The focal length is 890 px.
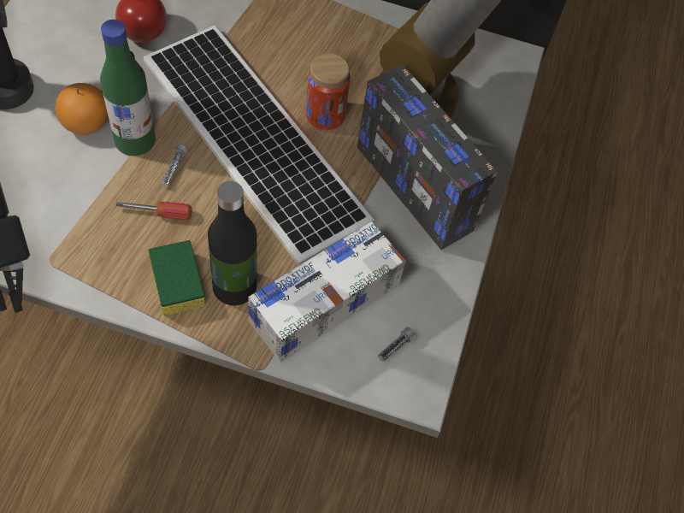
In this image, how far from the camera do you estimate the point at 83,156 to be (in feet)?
4.285

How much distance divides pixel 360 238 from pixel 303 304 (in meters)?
0.126

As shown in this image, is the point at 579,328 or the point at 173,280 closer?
the point at 173,280

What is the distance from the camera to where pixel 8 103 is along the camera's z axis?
132.1cm

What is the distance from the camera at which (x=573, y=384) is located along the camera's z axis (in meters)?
1.985

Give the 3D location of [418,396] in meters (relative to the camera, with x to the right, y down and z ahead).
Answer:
(0.100, 0.182, 1.165)

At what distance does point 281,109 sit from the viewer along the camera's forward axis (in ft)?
4.453

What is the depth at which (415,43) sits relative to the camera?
1238mm

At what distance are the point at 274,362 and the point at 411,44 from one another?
18.71 inches

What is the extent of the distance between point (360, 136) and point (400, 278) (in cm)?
23.7

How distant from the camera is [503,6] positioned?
153.1cm

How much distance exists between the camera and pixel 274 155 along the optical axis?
131.0 centimetres

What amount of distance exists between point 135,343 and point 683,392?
1.219m

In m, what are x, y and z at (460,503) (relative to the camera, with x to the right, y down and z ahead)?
(0.243, 0.506, 1.833)

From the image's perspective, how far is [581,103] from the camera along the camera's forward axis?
2.388 m

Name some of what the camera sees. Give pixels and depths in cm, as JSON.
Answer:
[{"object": "bottle", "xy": [232, 247], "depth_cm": 107.7}, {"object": "jar", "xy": [327, 91], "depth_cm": 128.0}, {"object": "bolt", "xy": [398, 343], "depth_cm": 118.4}]

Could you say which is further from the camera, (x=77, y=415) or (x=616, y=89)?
(x=616, y=89)

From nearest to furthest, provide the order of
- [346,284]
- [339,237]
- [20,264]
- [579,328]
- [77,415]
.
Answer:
[20,264] < [346,284] < [339,237] < [77,415] < [579,328]
